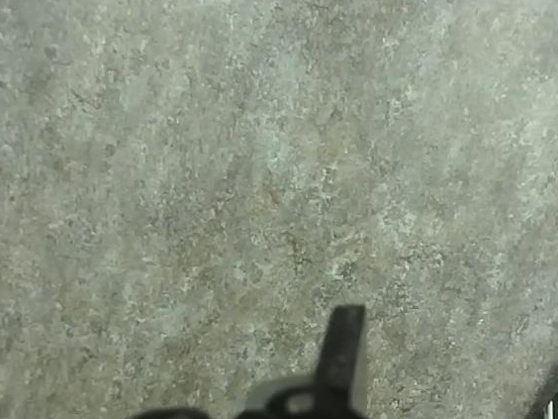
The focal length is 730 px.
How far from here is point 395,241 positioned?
149.3 cm

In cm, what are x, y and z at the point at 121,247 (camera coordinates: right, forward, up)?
(-34.9, 175.0, -8.7)

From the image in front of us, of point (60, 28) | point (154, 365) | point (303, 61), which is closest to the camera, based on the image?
point (303, 61)

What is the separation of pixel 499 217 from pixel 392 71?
354 mm

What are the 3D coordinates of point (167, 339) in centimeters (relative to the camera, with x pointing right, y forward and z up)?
(-26.3, 184.0, -31.7)

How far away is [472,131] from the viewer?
132.4cm

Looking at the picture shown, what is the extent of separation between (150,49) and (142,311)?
65.7 cm

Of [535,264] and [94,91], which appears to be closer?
[535,264]

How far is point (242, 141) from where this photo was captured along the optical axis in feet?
4.945

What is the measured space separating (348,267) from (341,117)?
34.5 cm

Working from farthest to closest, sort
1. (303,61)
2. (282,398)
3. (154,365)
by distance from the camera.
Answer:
(154,365), (303,61), (282,398)

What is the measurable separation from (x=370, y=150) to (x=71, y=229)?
749mm

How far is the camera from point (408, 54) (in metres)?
1.301

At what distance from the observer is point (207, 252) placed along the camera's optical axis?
1674 millimetres

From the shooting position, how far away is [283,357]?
174.5cm

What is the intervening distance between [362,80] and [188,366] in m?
0.890

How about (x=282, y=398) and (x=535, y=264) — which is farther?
(x=535, y=264)

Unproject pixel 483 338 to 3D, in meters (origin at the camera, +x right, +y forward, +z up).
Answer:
(0.443, 1.525, -0.281)

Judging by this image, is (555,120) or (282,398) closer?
(282,398)

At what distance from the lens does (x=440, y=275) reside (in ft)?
4.894

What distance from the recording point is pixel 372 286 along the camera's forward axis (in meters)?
1.565

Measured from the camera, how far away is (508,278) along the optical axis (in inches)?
56.64

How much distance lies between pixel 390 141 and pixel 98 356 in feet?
3.286
